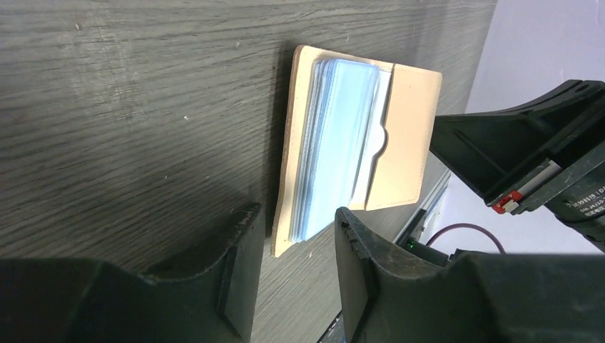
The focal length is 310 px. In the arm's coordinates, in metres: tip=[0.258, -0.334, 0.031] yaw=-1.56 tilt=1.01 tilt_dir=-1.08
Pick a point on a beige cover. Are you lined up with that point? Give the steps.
Beige cover: at (396, 181)
Where the gripper would land if it went straight down: (281, 204)
Gap right in the image: about 0.107 m
Gap up in the image: about -0.026 m, ignoring height (the point only appears above the landing spot because of the viewpoint)
Image right, in the arm's axes = (cos(yaw), sin(yaw)) = (cos(-1.56), sin(-1.56)) = (0.011, -1.000)
Image up, in the arm's axes = (-sin(yaw), cos(yaw)) = (1.000, 0.011)
Move = gap right * image right + gap up * image up = 0.107 * (0.011, -1.000) + (-0.026) * (1.000, 0.011) = (-0.025, -0.107) m
New position = tip + move = (0.258, -0.334) + (-0.025, -0.107) = (0.233, -0.441) m
Length of the move = sqrt((-0.025)^2 + (-0.107)^2) = 0.110 m
Lined up (within 0.02 m)? 0.110 >= 0.02, so no
